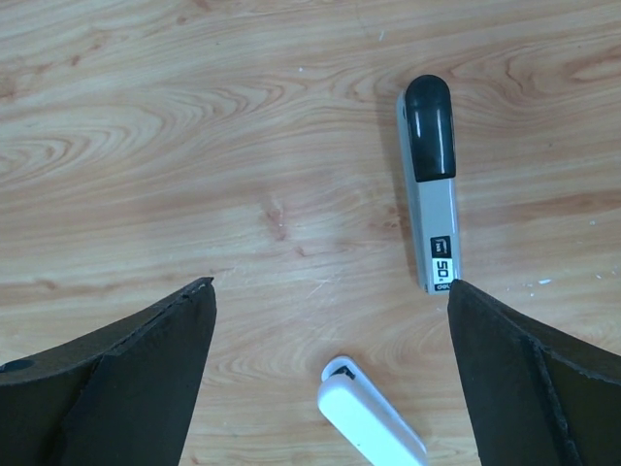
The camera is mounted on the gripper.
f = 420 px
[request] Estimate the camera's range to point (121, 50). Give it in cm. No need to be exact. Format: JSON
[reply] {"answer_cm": 34}
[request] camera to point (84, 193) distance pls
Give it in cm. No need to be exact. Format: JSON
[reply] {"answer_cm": 36}
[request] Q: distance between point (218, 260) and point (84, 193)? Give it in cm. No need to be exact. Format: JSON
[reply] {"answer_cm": 13}
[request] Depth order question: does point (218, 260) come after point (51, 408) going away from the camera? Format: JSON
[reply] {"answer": true}
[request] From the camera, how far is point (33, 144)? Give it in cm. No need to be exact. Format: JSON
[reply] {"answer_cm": 37}
